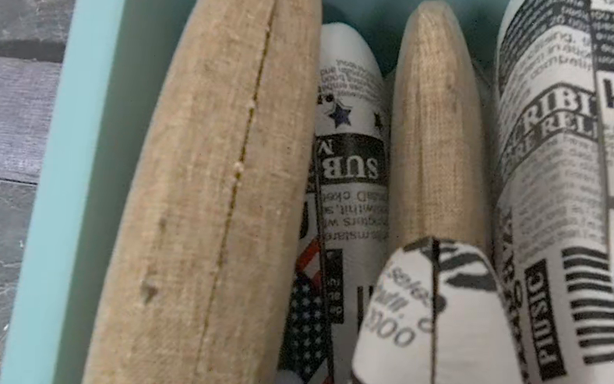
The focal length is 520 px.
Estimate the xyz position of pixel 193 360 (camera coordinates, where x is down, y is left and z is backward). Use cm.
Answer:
(2.9, 1.9, -10.4)

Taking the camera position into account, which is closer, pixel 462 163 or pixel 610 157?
pixel 610 157

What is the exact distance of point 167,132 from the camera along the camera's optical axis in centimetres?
11.7

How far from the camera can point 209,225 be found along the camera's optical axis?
111 millimetres

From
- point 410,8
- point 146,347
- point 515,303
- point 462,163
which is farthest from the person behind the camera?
point 410,8

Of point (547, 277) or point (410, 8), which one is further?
point (410, 8)

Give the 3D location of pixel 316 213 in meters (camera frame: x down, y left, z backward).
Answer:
(0.007, -0.005, -0.176)

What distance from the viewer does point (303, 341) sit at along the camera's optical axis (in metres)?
0.18

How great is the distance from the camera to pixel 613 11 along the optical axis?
146 millimetres

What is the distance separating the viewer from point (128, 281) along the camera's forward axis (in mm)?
108

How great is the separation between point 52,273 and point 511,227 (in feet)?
0.38

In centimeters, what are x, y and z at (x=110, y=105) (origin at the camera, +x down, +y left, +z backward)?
(-2.0, 4.7, -15.0)

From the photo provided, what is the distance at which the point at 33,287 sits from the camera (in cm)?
14.0

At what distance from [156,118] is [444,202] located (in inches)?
3.09

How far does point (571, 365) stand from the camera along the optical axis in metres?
0.11

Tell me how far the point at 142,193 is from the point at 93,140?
0.126 ft

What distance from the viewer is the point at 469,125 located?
6.30 inches

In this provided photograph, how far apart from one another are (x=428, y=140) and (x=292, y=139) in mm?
52

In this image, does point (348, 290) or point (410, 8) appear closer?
point (348, 290)

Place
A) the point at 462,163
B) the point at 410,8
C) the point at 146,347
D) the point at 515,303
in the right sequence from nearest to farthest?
the point at 146,347 → the point at 515,303 → the point at 462,163 → the point at 410,8

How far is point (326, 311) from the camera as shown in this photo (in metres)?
0.17

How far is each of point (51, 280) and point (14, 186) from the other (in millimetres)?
234

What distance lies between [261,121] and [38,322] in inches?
2.65
